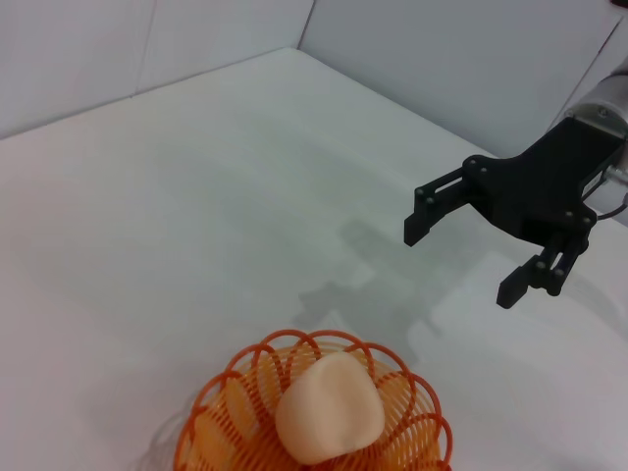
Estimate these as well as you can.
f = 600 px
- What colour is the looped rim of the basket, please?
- Orange-red
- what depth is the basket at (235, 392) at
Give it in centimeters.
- 35.3 cm.
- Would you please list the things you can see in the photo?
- Basket, pale rounded object, gripper, white surface
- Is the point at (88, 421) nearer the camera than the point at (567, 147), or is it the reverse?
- The point at (88, 421).
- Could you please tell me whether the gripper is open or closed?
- Open
